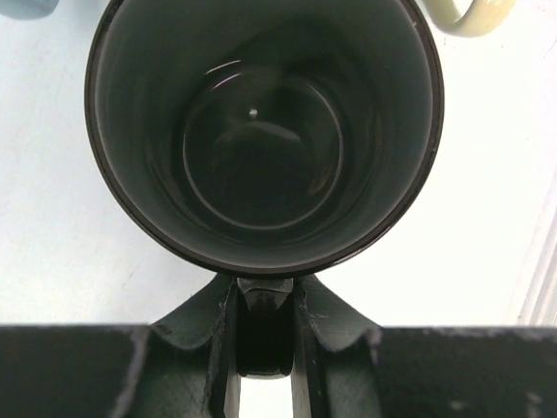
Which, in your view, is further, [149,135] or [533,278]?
[533,278]

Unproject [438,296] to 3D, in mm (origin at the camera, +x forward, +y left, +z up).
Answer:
(218, -92, -51)

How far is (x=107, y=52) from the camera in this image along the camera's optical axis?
97mm

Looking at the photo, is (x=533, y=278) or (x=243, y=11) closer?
(x=243, y=11)

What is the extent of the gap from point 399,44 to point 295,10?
0.04 m

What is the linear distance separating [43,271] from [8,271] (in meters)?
0.02

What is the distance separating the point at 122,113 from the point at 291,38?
62 mm

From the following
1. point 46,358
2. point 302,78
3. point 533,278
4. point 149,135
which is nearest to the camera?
point 46,358

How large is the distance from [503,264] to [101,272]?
8.97 inches

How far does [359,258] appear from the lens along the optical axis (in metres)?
0.21

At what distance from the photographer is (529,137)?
0.700 feet

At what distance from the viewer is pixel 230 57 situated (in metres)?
0.13

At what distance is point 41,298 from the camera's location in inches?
7.94

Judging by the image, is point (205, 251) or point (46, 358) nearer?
point (46, 358)

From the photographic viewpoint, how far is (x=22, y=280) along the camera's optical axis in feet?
0.66

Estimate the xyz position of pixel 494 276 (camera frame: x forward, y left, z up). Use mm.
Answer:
(220, -125, -39)

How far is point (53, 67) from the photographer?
0.19 m

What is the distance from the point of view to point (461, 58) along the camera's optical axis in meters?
0.21

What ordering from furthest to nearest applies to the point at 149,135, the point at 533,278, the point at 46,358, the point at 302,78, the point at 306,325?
the point at 533,278 → the point at 302,78 → the point at 149,135 → the point at 306,325 → the point at 46,358

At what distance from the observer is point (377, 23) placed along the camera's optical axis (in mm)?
108

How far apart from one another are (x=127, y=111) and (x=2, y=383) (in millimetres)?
90

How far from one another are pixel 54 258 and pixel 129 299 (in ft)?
0.15

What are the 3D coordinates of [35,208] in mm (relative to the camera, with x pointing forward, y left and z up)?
(197, 130, 0)
